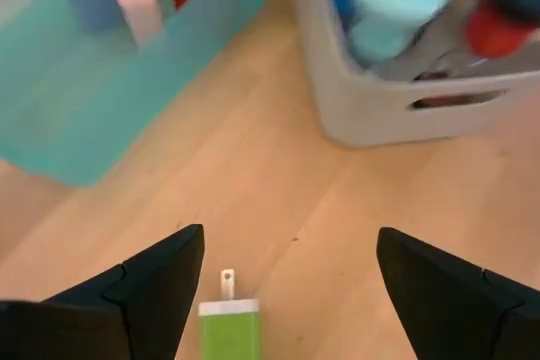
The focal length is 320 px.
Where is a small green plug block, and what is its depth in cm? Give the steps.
Position in the image: (229, 327)
Edges: (198, 314), (259, 314)
Size in the image = 259 - 198 = 61 px
Real size ≈ 3.2 cm
Distance from the camera = focal length × real size / size in the image = 320 × 3.2 / 61 = 16.8 cm
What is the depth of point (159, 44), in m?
0.195
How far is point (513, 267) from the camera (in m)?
0.211
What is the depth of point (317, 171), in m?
0.233
